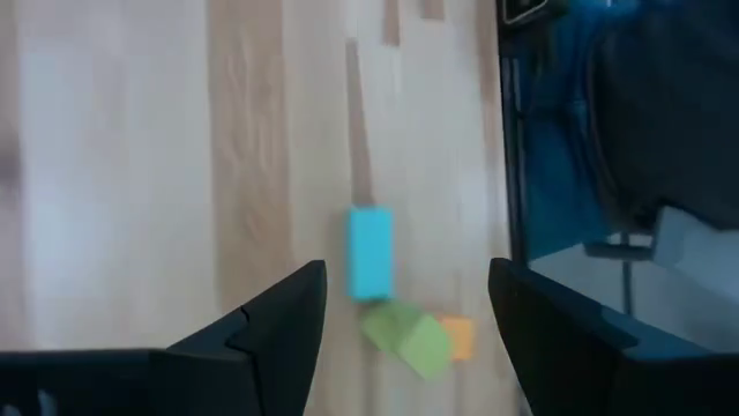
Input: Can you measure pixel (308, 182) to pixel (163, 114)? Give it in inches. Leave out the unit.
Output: 3.6
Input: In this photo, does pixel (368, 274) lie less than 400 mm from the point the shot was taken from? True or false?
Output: true
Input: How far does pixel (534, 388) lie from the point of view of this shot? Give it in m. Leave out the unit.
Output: 0.083
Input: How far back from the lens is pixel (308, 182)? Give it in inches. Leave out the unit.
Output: 9.7
